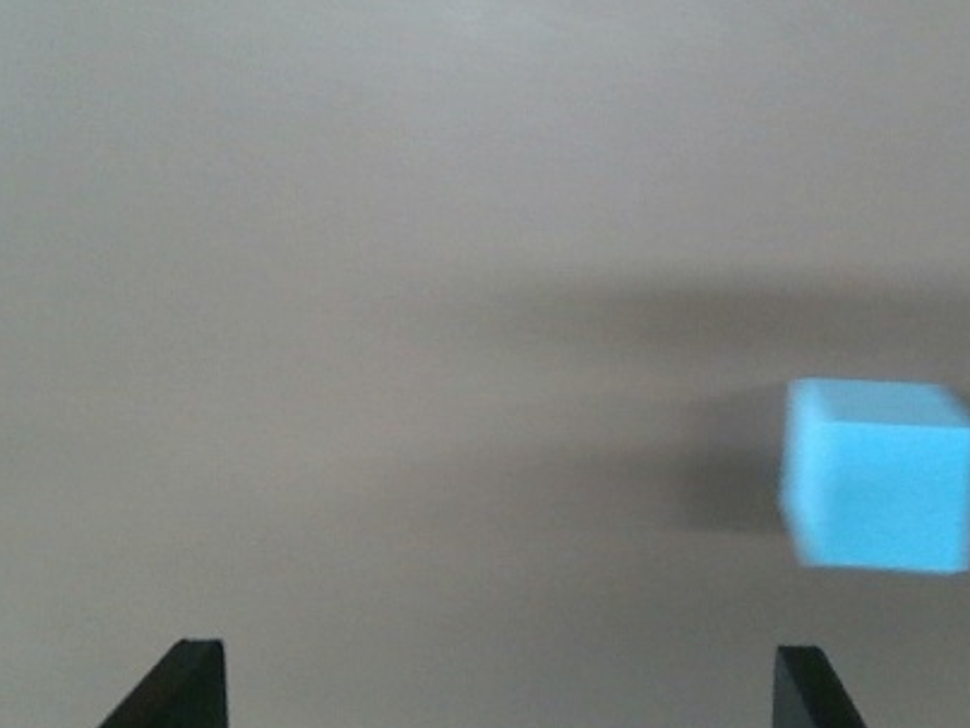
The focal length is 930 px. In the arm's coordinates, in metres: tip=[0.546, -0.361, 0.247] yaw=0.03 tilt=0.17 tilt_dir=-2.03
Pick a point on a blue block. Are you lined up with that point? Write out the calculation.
Blue block: pixel (882, 455)
Going straight down, the gripper lands at: (584, 315)
Gap right in the image ≈ 0.115 m
Gap up in the image ≈ -0.039 m
Image right, in the arm's axes = (cos(yaw), sin(yaw)) = (cos(0.03), sin(0.03)) = (1.000, 0.030)
Image up, in the arm's axes = (-sin(yaw), cos(yaw)) = (-0.030, 1.000)
Move = gap right * image right + gap up * image up = 0.115 * (1.000, 0.030) + (-0.039) * (-0.030, 1.000) = (0.116, -0.036) m
Goal = tip + move = (0.546, -0.361) + (0.116, -0.036) = (0.662, -0.397) m
Distance to move = sqrt(0.116^2 + (-0.036)^2) = 0.121 m
Lined up (within 0.02 m)? 0.121 >= 0.02, so no
